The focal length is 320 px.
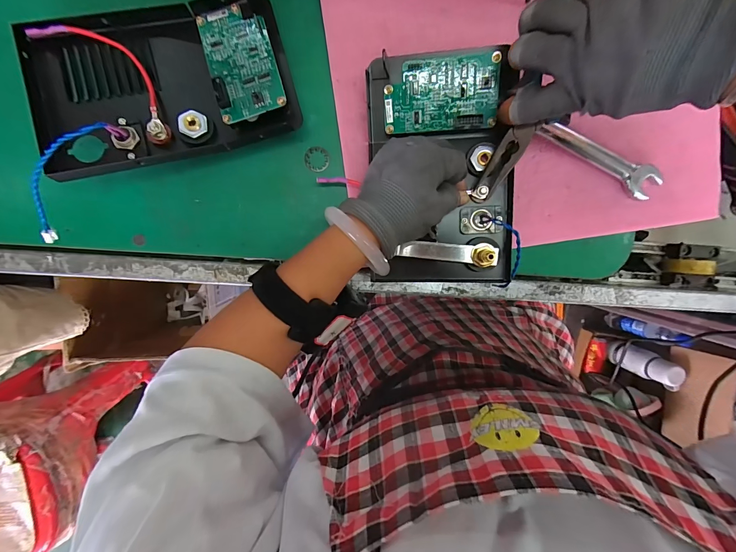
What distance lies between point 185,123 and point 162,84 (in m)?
0.05

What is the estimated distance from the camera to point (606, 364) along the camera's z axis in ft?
3.31

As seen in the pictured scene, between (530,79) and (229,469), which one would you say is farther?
(530,79)

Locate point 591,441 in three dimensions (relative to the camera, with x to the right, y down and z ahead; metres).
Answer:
(0.122, 0.090, 0.175)

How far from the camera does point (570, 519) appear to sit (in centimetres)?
17.6

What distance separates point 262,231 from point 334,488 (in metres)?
0.23

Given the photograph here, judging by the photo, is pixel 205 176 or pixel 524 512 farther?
pixel 205 176

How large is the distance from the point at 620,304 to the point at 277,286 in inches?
14.36

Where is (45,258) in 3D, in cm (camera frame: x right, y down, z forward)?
(-30.7, -1.7, 30.5)

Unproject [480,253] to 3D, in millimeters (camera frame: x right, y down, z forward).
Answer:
(97, -19, 278)

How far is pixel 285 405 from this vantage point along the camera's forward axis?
0.26 m

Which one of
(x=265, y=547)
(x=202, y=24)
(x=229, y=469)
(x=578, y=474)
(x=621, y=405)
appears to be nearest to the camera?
(x=578, y=474)

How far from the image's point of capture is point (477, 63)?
26.1cm

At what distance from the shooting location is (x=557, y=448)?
0.16 meters

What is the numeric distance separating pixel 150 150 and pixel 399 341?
0.29 meters

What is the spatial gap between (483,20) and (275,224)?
27.0cm

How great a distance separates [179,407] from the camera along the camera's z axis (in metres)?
0.20

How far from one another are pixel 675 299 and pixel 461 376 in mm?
271

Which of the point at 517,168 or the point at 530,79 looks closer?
the point at 530,79

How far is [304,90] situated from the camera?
300mm

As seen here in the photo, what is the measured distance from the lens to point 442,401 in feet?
0.71

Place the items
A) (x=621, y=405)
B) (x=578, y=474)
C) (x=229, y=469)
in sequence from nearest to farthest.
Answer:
(x=578, y=474), (x=229, y=469), (x=621, y=405)

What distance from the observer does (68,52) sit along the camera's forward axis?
0.26 m
